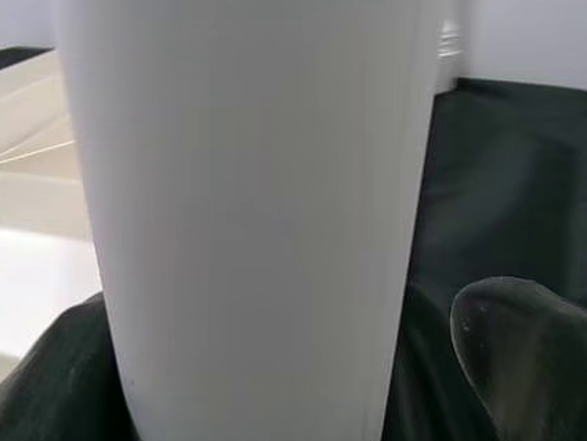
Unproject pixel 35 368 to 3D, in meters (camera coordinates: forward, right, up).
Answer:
(0.064, -0.030, -0.017)

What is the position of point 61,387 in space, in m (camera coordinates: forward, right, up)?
(0.061, -0.026, -0.019)

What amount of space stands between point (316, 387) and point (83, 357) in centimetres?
2.8

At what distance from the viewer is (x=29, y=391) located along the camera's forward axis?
61 mm

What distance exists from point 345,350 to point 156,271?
0.073ft

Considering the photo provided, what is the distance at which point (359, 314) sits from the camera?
60mm

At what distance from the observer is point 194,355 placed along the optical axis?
0.194ft

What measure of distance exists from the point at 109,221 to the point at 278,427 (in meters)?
0.029

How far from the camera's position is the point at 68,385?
0.203 ft

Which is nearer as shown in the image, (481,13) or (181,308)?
(181,308)

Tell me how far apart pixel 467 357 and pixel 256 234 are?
0.058 meters

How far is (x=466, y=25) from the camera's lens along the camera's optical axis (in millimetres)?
496

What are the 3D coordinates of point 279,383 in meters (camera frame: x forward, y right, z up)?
(0.059, -0.001, -0.018)

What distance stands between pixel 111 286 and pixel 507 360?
58mm

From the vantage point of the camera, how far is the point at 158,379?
0.203 ft

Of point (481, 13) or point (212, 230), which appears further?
point (481, 13)

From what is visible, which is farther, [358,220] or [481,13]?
[481,13]

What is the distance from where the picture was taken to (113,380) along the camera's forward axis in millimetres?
67

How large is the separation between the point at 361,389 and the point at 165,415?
0.076ft

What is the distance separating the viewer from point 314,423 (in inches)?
2.44

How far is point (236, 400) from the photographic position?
0.060 metres
